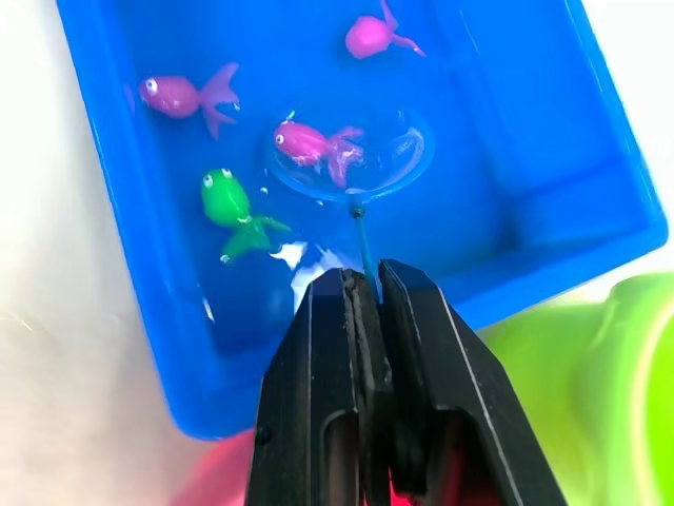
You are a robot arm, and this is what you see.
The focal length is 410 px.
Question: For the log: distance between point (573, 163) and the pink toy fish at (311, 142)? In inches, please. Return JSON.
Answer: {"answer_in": 4.8}

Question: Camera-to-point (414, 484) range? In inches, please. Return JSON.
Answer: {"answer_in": 2.4}

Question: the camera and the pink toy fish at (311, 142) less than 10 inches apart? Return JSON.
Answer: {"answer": true}

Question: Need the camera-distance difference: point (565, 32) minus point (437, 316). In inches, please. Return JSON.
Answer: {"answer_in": 4.3}

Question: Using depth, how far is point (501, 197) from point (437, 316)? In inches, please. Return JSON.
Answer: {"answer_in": 6.6}

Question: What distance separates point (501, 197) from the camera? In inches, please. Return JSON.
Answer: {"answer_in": 8.5}

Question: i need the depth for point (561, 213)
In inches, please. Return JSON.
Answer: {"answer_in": 7.9}

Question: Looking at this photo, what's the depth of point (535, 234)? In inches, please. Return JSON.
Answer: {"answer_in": 8.3}

